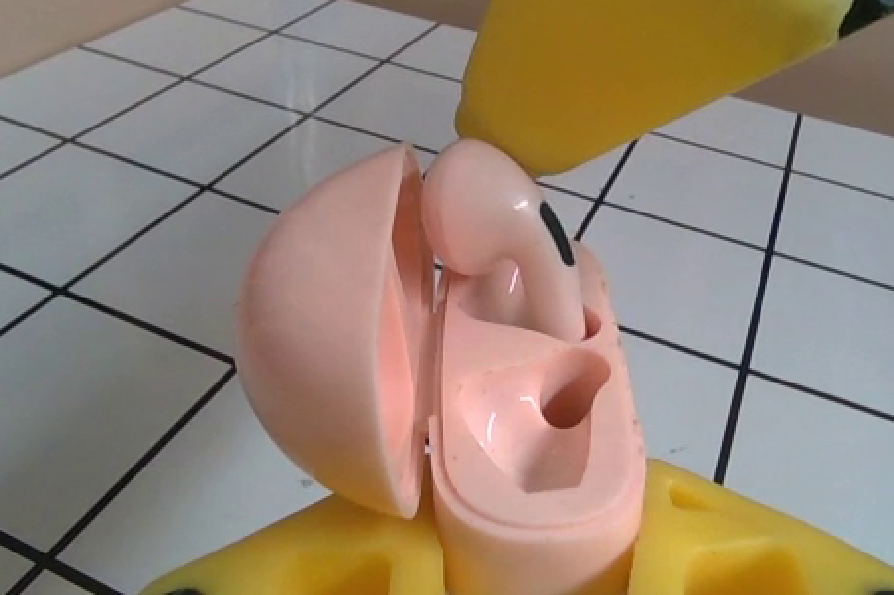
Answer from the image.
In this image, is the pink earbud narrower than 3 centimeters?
Yes
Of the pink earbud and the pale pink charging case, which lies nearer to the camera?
The pale pink charging case
